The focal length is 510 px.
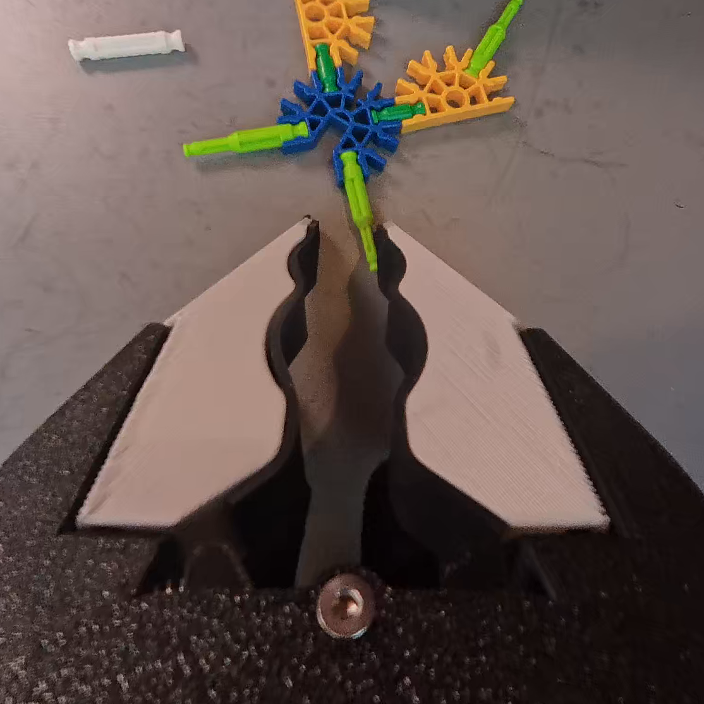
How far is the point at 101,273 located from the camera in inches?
5.68

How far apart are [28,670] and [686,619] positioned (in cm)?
6.7

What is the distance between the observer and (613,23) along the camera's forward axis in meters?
0.164

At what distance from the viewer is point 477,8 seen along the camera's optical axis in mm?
160

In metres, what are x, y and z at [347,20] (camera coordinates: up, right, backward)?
(0.108, -0.002, -0.150)

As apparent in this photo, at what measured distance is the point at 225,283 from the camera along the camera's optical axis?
0.107 m

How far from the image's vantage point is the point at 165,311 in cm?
14.5

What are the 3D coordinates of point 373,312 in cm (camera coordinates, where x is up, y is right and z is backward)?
(1.4, 0.6, -15.1)

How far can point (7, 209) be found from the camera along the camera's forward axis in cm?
14.3

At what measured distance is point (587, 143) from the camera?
0.160m

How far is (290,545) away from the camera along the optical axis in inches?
5.67

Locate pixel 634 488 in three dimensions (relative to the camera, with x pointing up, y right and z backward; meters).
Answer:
(-0.017, 0.038, -0.071)

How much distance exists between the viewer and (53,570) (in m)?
0.063
